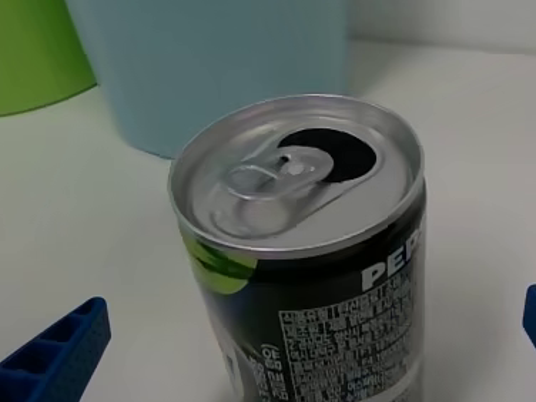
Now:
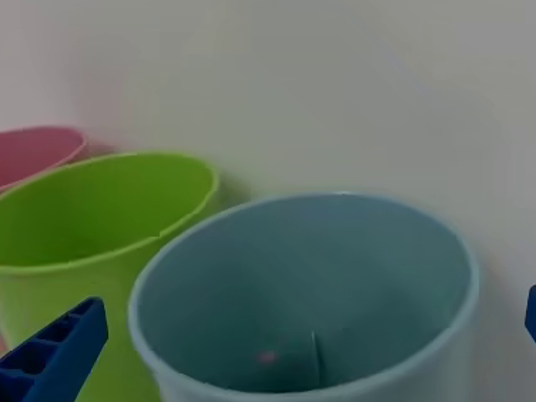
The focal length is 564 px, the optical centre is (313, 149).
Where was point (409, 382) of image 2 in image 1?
out of view
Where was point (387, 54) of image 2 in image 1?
out of view
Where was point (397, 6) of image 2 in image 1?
out of view
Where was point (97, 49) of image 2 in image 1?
out of view
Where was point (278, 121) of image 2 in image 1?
out of view
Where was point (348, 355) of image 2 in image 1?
out of view
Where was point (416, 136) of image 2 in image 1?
out of view
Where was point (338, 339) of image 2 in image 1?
out of view
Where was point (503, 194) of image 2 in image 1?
out of view
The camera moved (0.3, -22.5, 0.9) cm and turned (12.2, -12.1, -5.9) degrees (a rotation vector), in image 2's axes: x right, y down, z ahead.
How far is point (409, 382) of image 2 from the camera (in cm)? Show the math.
In image 1: out of view, so can't triangulate
Depth ≈ 21.0 cm
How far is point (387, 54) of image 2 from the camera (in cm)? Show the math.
In image 1: out of view, so can't triangulate
Depth ≈ 31.8 cm
